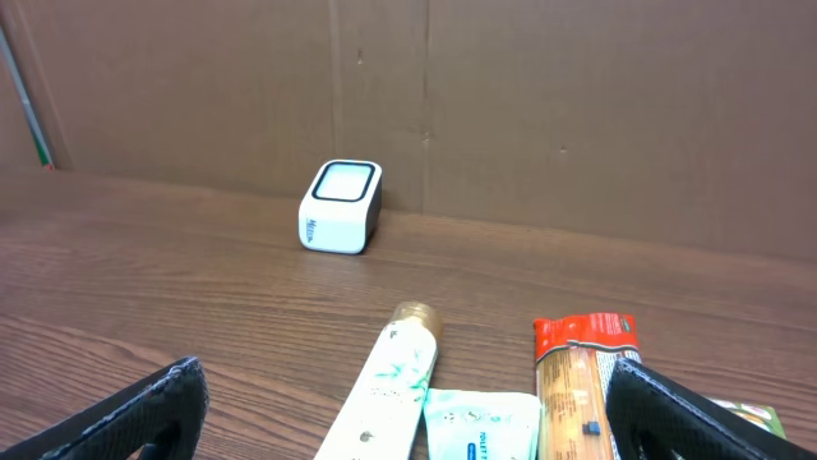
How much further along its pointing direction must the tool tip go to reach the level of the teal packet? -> 12.1 centimetres
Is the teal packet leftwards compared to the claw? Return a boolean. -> False
